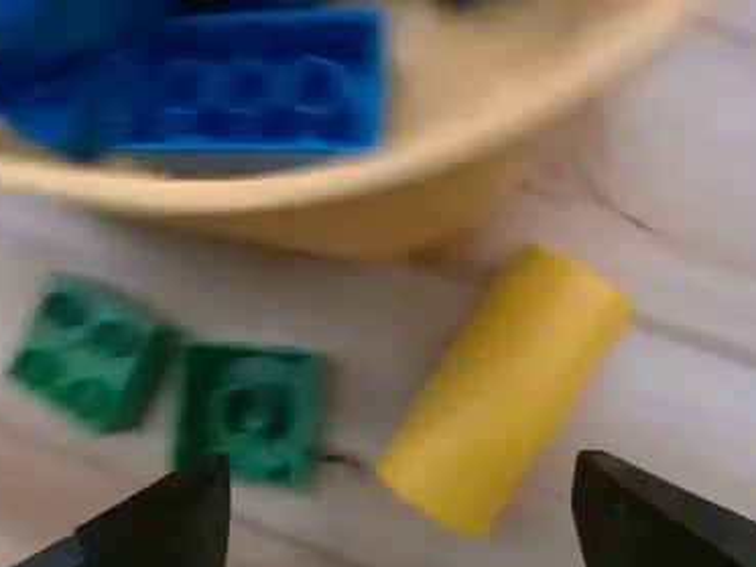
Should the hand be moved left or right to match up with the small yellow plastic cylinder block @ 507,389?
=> It's right for the small yellow plastic cylinder block @ 507,389.
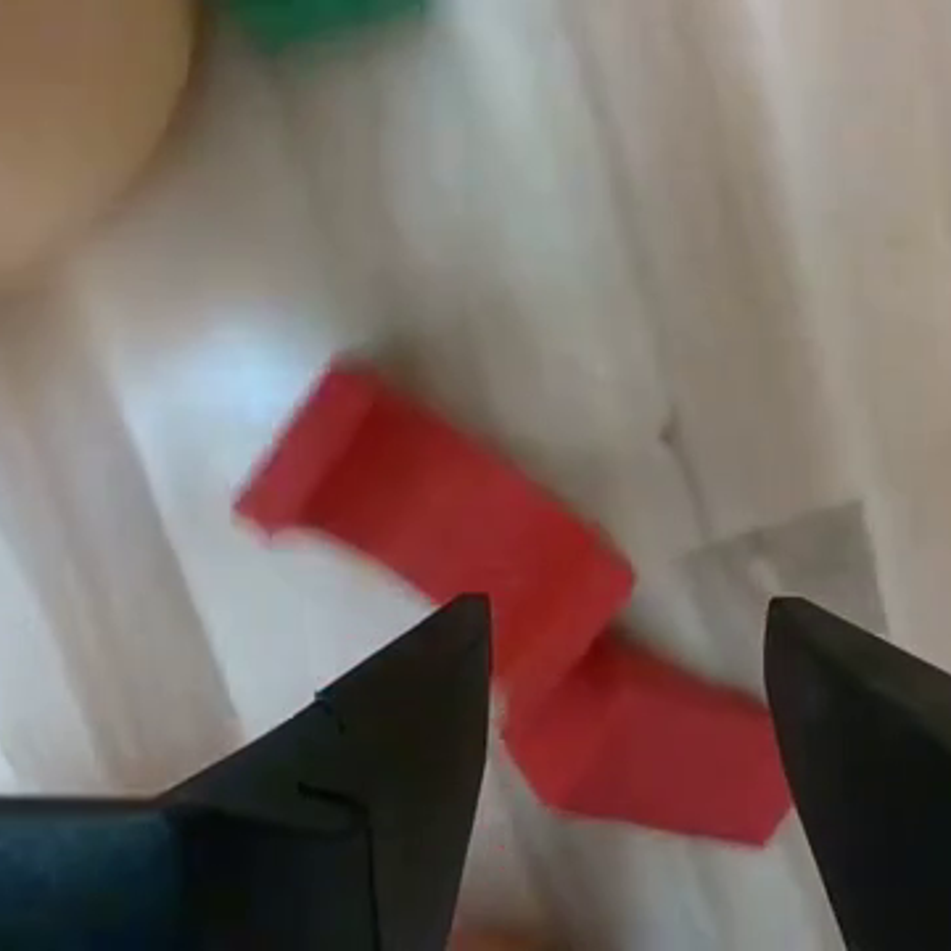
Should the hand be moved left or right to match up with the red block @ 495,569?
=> It's left for the red block @ 495,569.
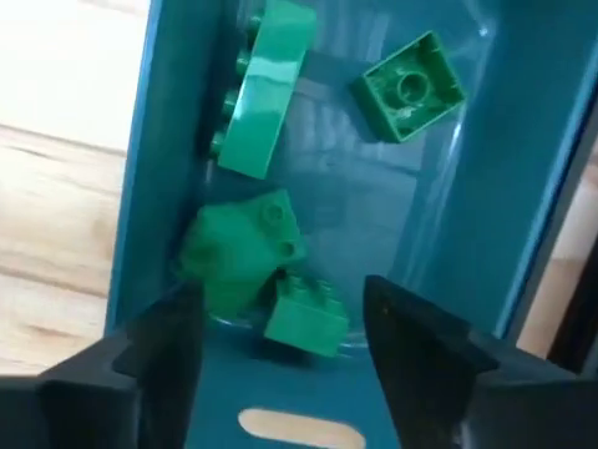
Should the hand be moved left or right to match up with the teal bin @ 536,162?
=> It's right for the teal bin @ 536,162.
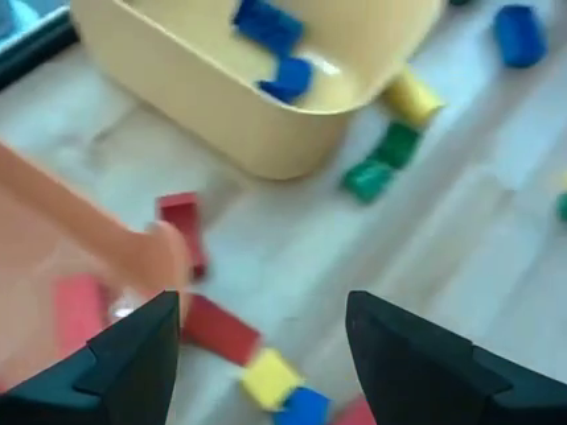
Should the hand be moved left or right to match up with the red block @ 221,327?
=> It's left for the red block @ 221,327.
